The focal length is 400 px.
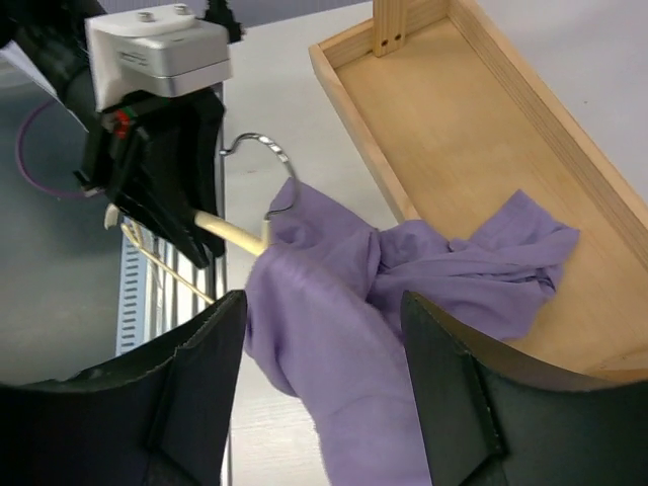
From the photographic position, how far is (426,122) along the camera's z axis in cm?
55.7

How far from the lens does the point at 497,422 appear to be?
6.5cm

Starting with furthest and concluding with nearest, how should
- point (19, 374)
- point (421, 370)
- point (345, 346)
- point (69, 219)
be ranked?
point (69, 219)
point (19, 374)
point (345, 346)
point (421, 370)

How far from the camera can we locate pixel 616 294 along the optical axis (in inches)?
17.59

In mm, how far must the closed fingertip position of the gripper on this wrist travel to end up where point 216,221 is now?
149

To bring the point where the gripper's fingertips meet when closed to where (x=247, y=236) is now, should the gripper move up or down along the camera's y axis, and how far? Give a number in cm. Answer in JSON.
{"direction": "up", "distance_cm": 2.6}

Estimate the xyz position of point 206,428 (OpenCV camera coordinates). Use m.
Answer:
(-0.030, 0.045, 0.098)

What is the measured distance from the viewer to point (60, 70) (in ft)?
0.76

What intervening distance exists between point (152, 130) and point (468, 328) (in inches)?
7.73

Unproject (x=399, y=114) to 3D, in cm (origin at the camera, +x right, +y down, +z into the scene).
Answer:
(10.2, -19.0, 56.7)

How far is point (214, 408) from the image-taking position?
10.5cm

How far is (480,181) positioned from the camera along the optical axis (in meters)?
0.52

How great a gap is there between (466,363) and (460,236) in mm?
440

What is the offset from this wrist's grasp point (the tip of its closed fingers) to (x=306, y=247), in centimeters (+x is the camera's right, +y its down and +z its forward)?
(-2.7, -1.9, 37.2)

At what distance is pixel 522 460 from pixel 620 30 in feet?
2.34

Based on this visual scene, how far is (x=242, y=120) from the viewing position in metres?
0.61

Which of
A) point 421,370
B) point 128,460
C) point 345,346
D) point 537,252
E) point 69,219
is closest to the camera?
point 128,460

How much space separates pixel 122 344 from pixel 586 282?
0.59m

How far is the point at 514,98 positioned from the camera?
0.54 metres

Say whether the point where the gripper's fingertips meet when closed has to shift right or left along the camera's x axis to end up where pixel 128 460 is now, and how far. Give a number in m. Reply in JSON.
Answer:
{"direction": "left", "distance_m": 0.031}

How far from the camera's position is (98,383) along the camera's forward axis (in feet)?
0.22

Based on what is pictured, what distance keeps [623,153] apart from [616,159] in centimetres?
1.3

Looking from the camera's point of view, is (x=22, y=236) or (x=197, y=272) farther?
(x=22, y=236)

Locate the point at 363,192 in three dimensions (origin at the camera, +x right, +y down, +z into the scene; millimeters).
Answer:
(49, -74, 543)

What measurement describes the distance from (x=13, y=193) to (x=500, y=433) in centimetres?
80.6

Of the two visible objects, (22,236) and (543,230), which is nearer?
(543,230)

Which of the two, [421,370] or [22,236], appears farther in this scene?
[22,236]
